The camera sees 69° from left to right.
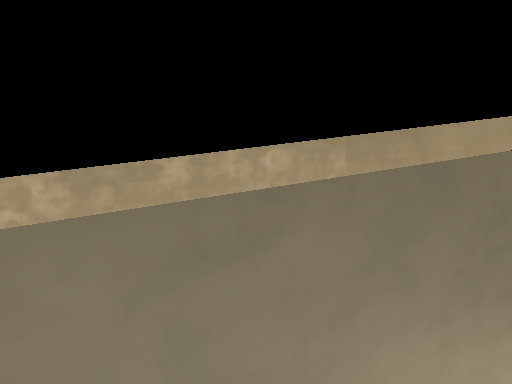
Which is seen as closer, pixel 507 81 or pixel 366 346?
pixel 366 346

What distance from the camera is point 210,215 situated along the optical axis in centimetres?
81.7

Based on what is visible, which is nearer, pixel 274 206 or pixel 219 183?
pixel 219 183

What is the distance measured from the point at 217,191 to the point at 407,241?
587mm

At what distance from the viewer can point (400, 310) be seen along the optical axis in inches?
45.88

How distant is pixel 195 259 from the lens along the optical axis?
851 millimetres

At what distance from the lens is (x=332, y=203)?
909mm

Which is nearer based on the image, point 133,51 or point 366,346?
point 366,346

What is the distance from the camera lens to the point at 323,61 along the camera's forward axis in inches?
87.77

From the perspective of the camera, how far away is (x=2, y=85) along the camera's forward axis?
1.619m

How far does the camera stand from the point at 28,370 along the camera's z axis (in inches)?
32.78

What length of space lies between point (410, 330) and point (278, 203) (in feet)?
2.394

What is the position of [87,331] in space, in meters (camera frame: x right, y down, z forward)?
(-0.383, 0.317, 0.839)

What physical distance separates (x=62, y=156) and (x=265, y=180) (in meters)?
0.424

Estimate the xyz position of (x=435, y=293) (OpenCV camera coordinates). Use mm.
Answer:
(576, 326, 1186)

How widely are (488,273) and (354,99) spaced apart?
732mm

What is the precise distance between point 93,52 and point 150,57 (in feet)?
2.823

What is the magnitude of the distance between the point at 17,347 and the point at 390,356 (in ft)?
3.586

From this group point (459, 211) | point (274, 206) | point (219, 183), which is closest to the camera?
point (219, 183)

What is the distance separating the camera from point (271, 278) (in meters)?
0.946

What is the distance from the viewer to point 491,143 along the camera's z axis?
3.262 ft

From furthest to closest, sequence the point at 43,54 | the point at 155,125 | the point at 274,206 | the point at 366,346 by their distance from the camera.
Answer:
the point at 43,54 > the point at 366,346 > the point at 155,125 > the point at 274,206

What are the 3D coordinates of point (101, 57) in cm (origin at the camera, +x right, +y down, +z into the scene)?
(-115.1, -100.2, 275.3)
